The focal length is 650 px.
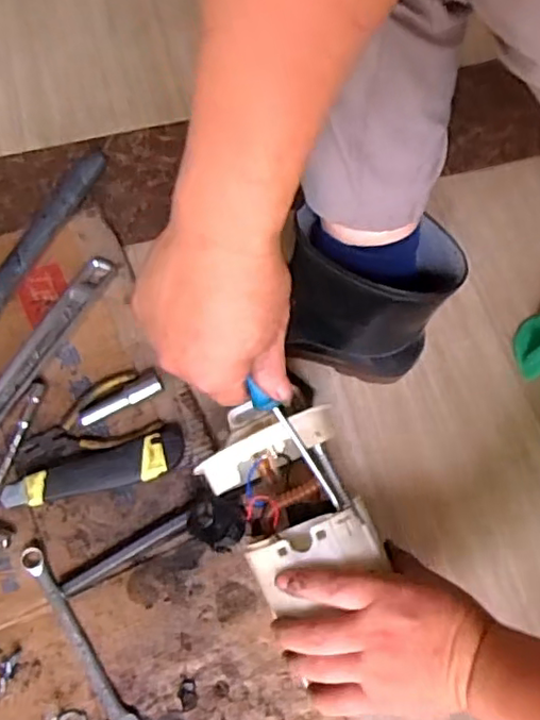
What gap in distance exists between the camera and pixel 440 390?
2.077ft

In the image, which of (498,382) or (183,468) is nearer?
(183,468)

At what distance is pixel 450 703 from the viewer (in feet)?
1.358

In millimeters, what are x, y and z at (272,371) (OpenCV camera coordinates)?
(1, 8, 389)

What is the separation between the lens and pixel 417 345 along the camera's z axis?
22.51 inches

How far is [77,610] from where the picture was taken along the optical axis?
53.1cm

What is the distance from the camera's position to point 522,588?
0.556m

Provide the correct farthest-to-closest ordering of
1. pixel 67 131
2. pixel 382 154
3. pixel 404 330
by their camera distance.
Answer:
1. pixel 67 131
2. pixel 404 330
3. pixel 382 154

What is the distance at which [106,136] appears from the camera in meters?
0.758

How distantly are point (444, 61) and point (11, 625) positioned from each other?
1.730ft

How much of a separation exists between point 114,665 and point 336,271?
14.30 inches

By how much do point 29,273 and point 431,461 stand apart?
1.433 feet

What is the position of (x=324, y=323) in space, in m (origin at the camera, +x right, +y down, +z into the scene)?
(0.046, -0.029, 0.545)

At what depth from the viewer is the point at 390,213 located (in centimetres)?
48.5

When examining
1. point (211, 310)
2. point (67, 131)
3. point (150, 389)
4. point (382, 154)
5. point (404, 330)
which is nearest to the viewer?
point (211, 310)

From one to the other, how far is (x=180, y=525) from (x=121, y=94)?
1.744 feet

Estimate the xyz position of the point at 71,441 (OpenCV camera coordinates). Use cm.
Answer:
(-18.2, 7.5, 58.4)

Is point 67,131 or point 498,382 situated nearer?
point 498,382

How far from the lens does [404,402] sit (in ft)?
2.053

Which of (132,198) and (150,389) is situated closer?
(150,389)

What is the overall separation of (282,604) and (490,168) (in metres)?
0.559

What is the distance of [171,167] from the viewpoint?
742 mm

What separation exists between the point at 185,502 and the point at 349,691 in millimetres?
215
